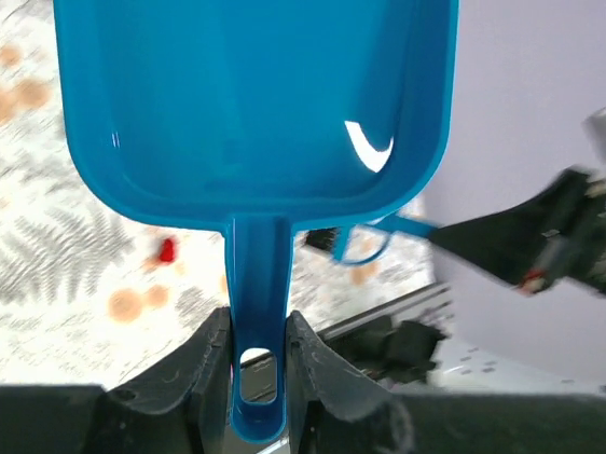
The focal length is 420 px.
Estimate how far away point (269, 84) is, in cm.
14.1
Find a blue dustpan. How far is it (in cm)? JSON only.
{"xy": [209, 108], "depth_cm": 14.2}
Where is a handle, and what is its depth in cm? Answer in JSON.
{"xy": [259, 243], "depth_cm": 13.2}
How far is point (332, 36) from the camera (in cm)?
13.9
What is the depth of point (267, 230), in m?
0.131
